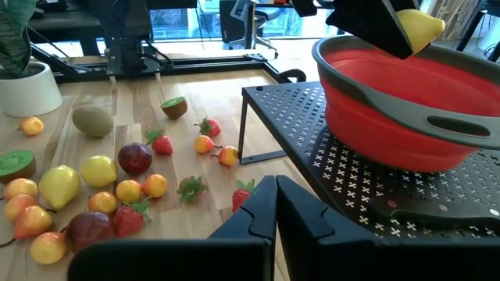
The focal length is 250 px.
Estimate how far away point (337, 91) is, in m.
0.212
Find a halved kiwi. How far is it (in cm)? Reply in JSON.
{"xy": [18, 163], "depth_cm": 34.1}
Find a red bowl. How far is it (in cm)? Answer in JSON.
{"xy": [423, 81], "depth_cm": 30.5}
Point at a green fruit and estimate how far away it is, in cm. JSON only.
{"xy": [92, 119], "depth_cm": 43.2}
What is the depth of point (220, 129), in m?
0.491
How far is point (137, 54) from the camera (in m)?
0.634
